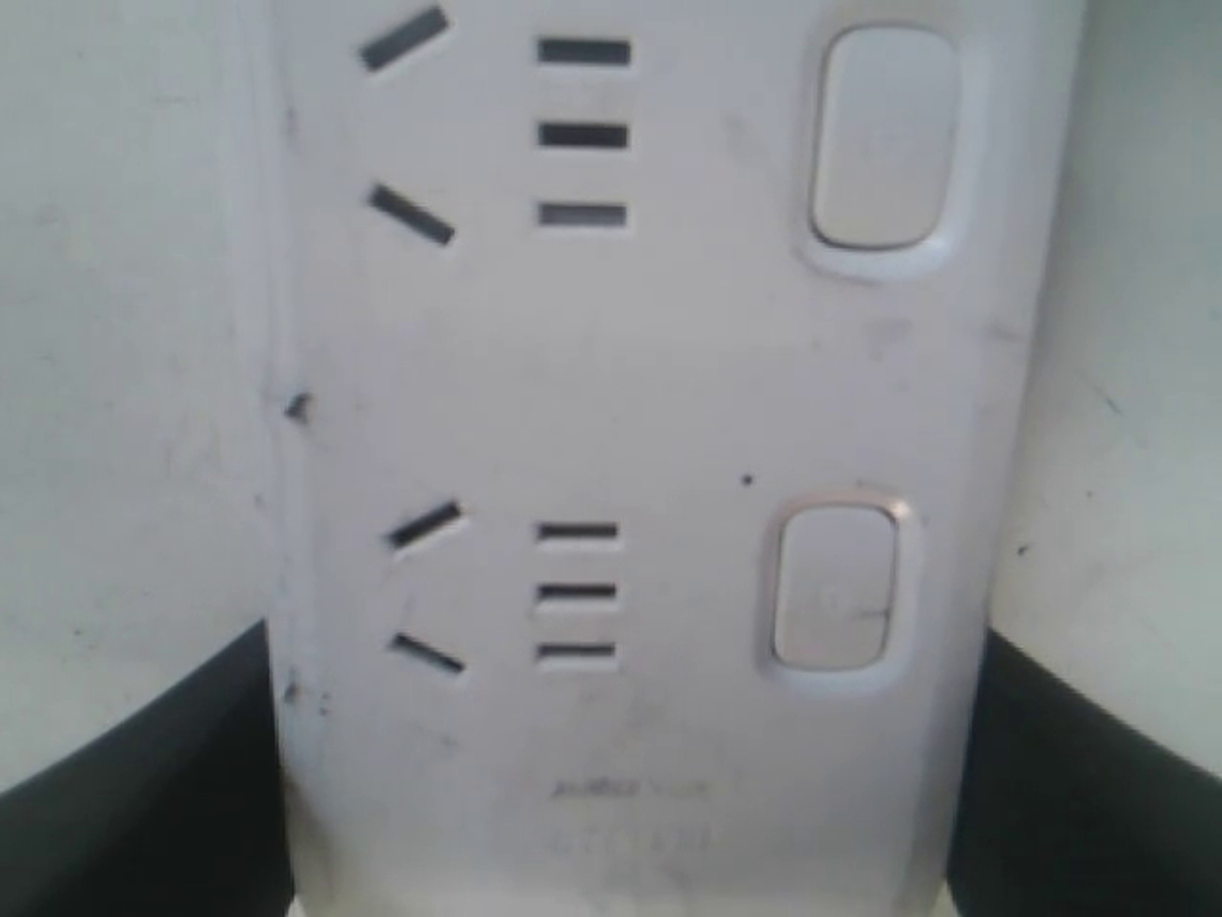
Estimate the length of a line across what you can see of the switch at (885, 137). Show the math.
Physical size ≈ 1.0 cm
Endpoints: (820, 130), (953, 145)
Size in the image = sqrt((953 - 820)^2 + (145 - 130)^2) = 134 px
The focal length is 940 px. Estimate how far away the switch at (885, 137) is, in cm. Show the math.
Distance from the camera = focal length * physical size / size in the image = 940 * 1.0 / 134 = 7.0 cm
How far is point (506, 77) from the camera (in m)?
0.070
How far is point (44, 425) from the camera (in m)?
0.112
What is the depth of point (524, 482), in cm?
7.9
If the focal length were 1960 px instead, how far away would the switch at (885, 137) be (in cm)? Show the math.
Distance from the camera = focal length * physical size / size in the image = 1960 * 1.0 / 134 = 14.6 cm
